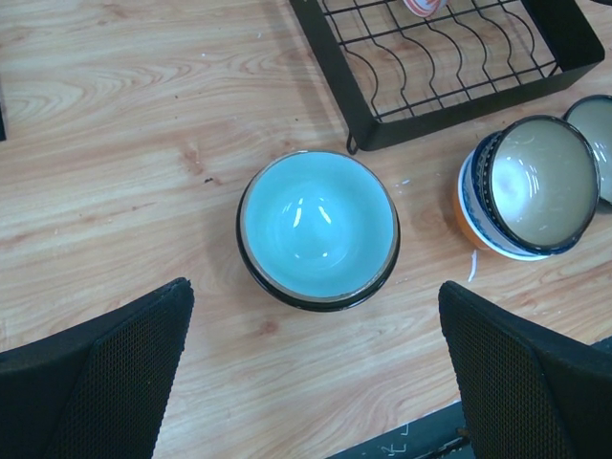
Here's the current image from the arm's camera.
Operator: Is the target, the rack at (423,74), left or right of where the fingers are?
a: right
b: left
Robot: a
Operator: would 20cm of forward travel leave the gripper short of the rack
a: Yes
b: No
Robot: a
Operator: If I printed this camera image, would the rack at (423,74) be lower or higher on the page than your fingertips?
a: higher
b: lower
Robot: a
